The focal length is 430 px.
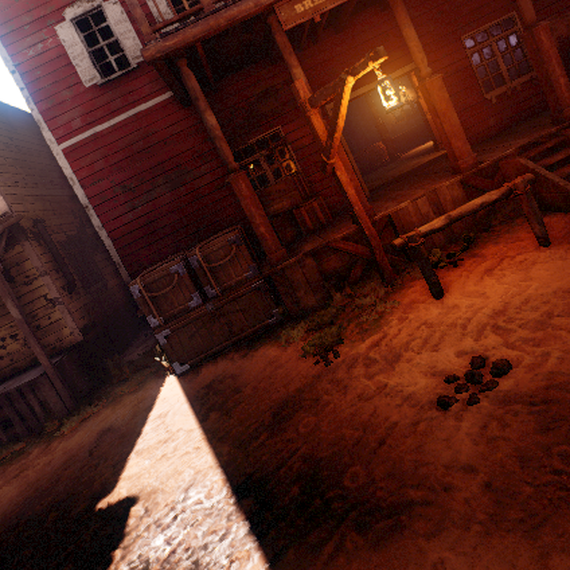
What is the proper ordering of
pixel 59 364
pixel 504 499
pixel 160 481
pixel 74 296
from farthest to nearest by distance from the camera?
pixel 74 296
pixel 59 364
pixel 160 481
pixel 504 499

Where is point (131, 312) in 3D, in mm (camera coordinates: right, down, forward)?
(-4809, 775, 13602)

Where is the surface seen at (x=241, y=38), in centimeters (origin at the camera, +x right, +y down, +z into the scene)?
(-79, -448, 737)

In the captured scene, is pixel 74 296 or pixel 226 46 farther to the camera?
pixel 74 296

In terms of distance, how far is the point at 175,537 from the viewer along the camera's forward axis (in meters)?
3.71

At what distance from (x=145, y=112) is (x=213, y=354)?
557 centimetres

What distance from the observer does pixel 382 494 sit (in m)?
3.06

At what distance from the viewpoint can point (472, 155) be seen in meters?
7.10

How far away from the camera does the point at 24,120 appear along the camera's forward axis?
39.2 ft

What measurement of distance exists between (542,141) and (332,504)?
22.7 ft

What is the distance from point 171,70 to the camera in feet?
24.0

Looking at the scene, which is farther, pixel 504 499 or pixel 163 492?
pixel 163 492

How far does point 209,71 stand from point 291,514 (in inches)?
288

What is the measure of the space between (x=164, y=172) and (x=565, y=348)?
8361 mm

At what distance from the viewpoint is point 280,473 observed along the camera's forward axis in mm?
3768

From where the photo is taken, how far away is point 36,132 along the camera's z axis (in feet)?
39.9

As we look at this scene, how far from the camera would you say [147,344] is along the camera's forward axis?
11.4 metres

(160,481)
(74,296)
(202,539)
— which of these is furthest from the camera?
(74,296)

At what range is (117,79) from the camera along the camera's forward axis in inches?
355

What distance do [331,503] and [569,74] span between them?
1117 cm

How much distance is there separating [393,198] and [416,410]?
521cm

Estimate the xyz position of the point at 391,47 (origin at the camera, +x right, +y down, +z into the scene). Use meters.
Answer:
(2.42, -5.41, 9.25)

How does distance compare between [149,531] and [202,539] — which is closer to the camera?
[202,539]
